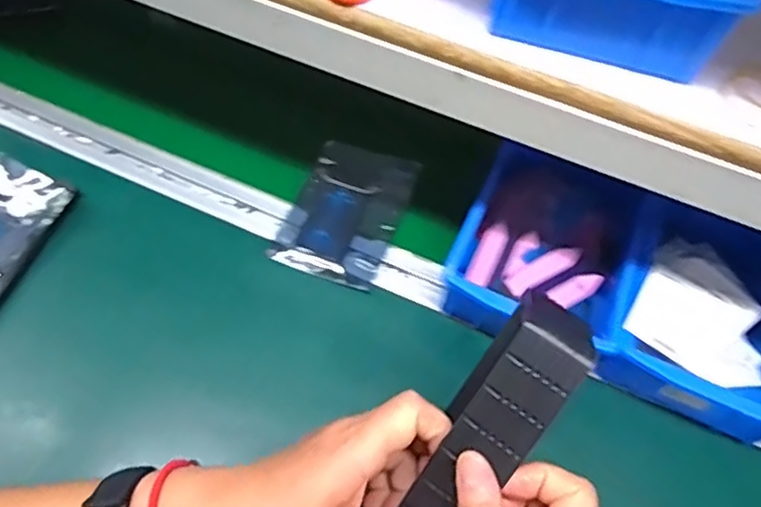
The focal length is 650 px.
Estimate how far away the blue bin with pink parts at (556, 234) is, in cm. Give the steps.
Edges: (531, 149), (486, 333)
True size ≈ 15.8 cm
Apparent size = √((531 - 486)² + (333 - 149)²) = 189 px
Distance from the camera = focal length · true size / apparent size = 650 · 15.8 / 189 = 54.3 cm
